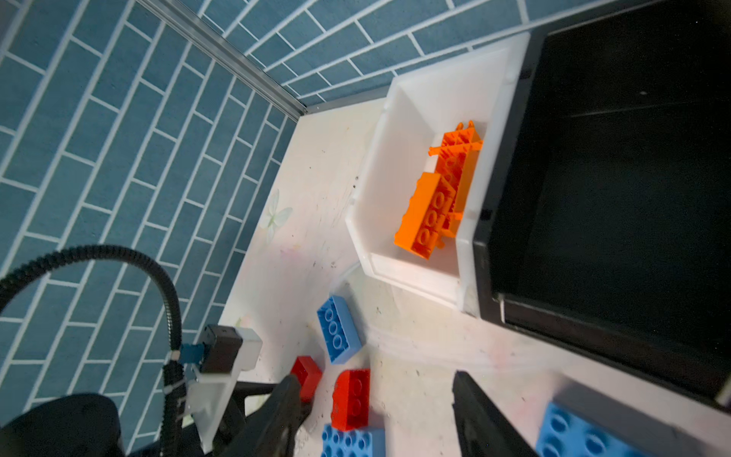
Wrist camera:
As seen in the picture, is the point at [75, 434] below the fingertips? yes
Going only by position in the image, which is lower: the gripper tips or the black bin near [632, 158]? the gripper tips
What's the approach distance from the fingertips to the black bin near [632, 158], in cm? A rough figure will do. approx. 12 centimetres
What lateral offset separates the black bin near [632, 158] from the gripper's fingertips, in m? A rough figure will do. right 0.18 metres
